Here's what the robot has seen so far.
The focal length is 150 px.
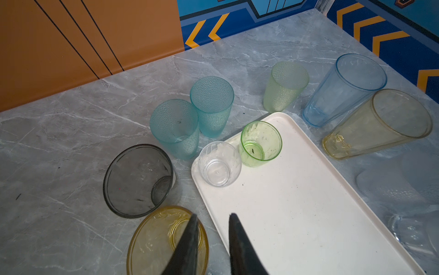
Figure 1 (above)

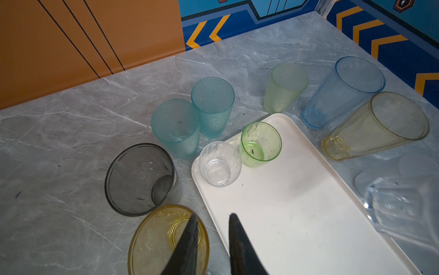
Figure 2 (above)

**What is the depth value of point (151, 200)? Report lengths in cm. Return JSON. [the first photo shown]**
{"estimate_cm": 29.5}

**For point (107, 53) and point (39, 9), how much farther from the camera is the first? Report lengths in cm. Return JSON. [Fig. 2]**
{"estimate_cm": 11.7}

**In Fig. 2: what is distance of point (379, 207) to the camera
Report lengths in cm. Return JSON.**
{"estimate_cm": 31.2}

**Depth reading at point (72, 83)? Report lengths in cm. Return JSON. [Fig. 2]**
{"estimate_cm": 43.9}

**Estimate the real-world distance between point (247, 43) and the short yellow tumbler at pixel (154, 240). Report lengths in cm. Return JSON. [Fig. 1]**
{"estimate_cm": 54.9}

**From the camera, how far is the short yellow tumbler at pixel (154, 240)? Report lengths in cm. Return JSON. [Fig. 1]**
{"estimate_cm": 16.7}

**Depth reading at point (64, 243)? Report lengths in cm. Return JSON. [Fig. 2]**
{"estimate_cm": 27.6}

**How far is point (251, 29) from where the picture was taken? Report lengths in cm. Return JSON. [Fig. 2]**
{"estimate_cm": 57.4}

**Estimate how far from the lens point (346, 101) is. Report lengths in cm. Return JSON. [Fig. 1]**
{"estimate_cm": 28.3}

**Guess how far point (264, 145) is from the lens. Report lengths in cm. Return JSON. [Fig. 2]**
{"estimate_cm": 33.5}

